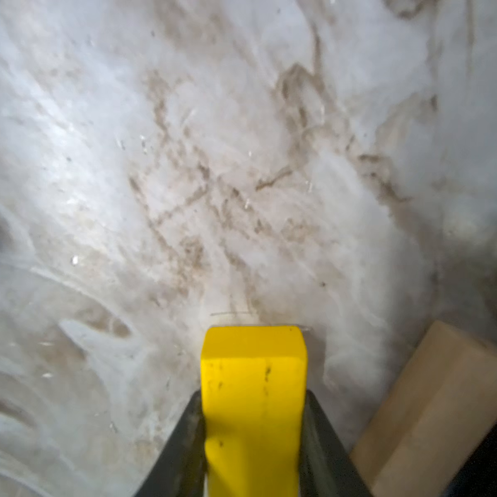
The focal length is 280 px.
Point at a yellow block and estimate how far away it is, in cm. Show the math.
Position in the image: (252, 358)
Endpoints: (203, 411), (302, 411)
Apparent span = 302 - 203 = 99 px
True span ≈ 2.8 cm
Distance from the camera = focal length × true span / apparent span = 280 × 2.8 / 99 = 7.9 cm
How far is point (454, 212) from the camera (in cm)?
8.1
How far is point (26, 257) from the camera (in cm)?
8.0
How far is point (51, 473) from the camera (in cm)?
10.2
